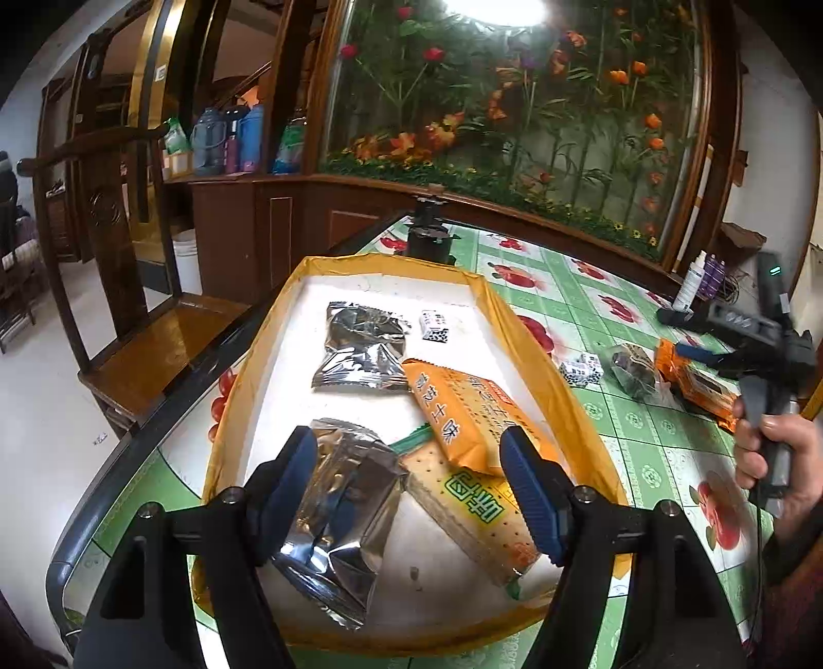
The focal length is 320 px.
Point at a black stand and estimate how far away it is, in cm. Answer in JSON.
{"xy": [429, 241], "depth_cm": 37.4}
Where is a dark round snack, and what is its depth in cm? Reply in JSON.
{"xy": [635, 364], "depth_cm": 25.8}
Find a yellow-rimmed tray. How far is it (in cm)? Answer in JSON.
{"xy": [256, 371], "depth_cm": 17.5}
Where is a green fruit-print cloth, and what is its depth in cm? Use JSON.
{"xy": [618, 319], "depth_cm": 43.2}
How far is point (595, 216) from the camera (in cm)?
121.0
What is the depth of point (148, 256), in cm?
147.8
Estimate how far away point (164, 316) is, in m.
0.654
